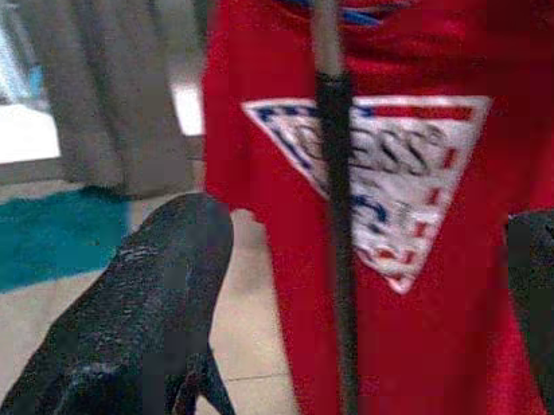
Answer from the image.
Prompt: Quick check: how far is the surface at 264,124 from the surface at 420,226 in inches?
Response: 6.9 in.

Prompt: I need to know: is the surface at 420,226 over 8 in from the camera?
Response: Yes.

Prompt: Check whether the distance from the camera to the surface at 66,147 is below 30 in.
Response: No.

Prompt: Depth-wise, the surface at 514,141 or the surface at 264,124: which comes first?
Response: The surface at 514,141.

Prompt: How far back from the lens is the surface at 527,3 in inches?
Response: 11.9 in.

